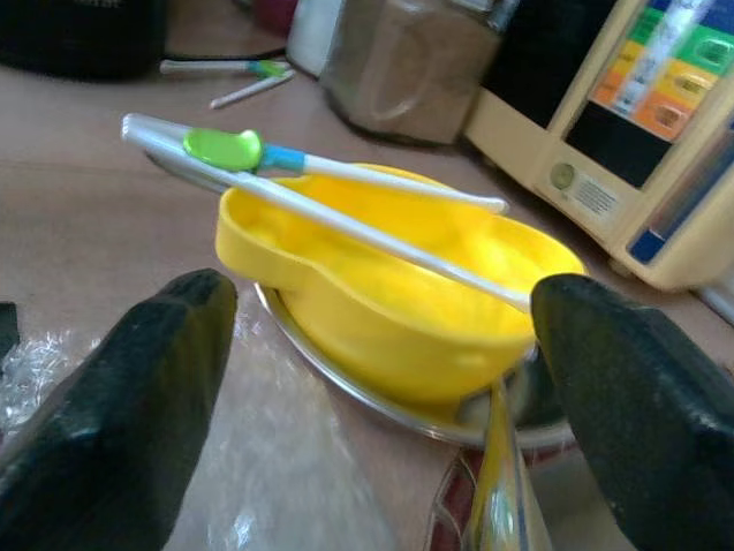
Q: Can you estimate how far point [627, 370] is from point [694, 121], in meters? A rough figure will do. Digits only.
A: 0.27
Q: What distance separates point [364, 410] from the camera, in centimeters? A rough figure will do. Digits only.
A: 16
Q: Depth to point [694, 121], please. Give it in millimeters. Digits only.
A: 268
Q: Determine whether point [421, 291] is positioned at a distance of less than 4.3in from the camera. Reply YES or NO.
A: NO
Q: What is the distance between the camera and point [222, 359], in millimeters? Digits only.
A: 91
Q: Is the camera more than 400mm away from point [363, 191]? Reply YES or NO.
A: NO
